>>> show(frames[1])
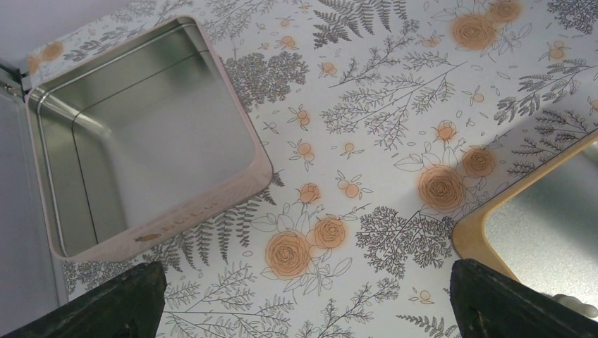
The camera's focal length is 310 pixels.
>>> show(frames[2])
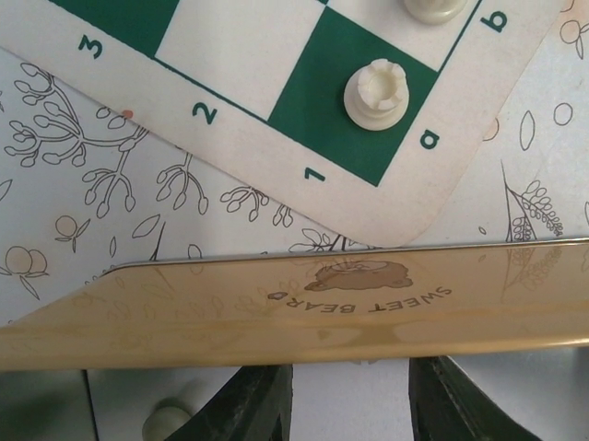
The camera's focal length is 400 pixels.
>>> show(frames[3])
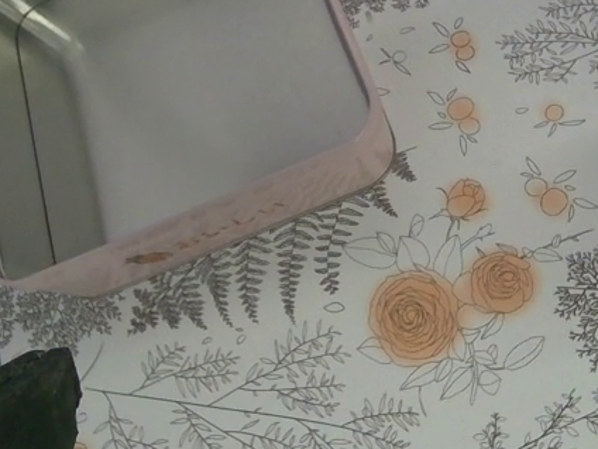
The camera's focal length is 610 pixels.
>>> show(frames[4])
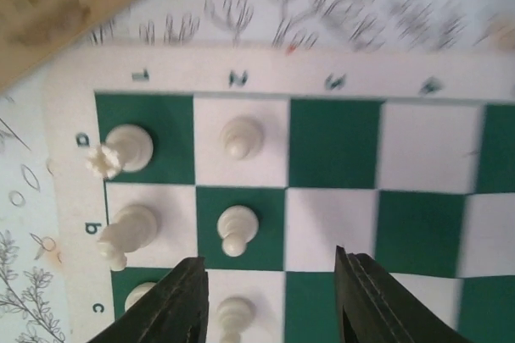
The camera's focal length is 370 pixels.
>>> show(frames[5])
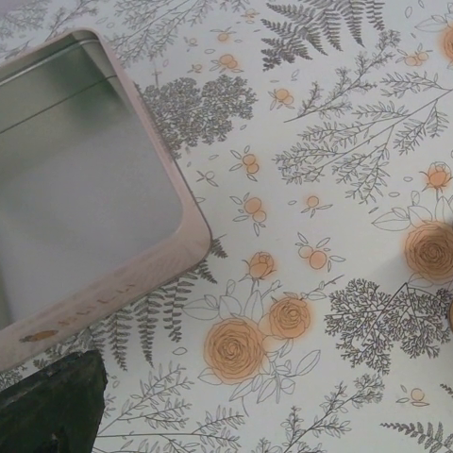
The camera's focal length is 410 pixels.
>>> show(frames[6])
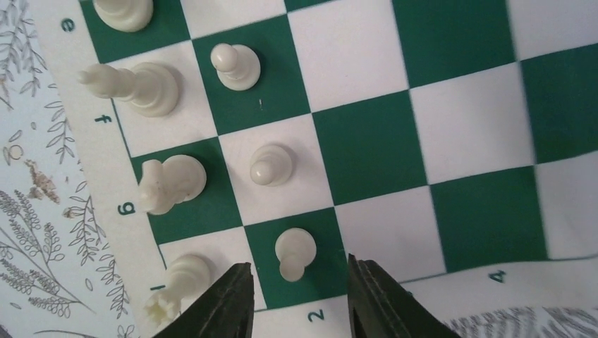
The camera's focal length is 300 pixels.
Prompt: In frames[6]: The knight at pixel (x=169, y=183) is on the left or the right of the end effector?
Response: left

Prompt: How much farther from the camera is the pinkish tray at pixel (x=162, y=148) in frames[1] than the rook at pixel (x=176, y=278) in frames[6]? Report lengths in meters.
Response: 0.207 meters

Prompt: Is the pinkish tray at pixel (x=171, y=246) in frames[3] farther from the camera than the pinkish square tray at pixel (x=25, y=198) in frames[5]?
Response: no

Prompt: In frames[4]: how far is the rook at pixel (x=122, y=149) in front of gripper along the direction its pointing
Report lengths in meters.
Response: approximately 0.039 meters

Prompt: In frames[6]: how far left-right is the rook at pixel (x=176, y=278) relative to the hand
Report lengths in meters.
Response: 0.050 meters left

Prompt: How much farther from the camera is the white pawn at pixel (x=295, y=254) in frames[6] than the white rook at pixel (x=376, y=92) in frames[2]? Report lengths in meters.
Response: 0.023 meters

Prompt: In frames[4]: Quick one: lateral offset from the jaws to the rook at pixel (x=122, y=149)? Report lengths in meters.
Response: 0.054 meters left

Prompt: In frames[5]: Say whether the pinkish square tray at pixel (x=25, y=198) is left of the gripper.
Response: yes

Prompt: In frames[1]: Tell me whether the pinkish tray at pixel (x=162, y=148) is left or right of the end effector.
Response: left

